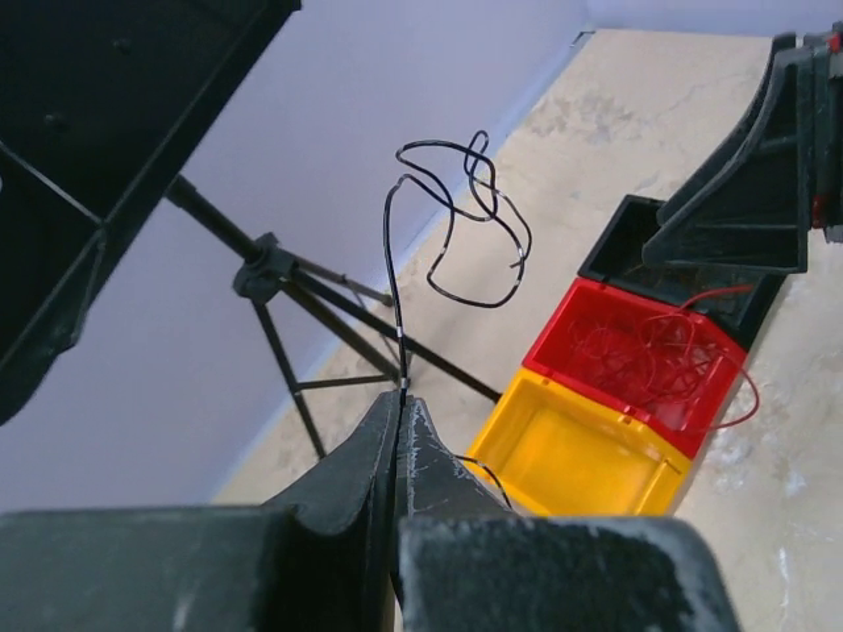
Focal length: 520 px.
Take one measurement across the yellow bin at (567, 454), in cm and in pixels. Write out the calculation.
Actual size ~ 18.4 cm
Edge pixels: (490, 418), (670, 508)
Size in the image = sqrt((670 - 490)**2 + (508 - 418)**2) = 201 px
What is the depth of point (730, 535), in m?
0.458
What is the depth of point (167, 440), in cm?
70.4
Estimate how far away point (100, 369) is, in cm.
61.1
